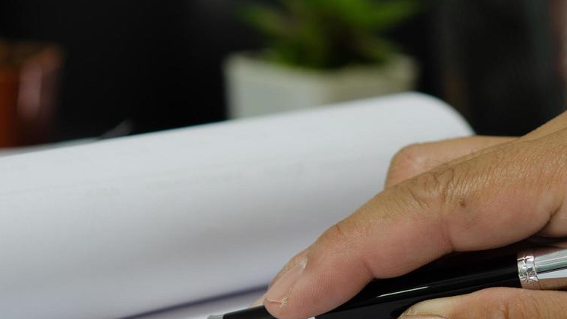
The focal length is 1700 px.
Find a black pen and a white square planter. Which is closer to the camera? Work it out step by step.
Black pen: at (523, 272), depth ≈ 32.5 cm
White square planter: at (308, 84), depth ≈ 52.9 cm
Compare the depths: 32.5 < 52.9
Closer to the camera: black pen
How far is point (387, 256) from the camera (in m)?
0.325
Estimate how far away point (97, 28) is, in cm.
66.1
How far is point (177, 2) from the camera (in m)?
0.705
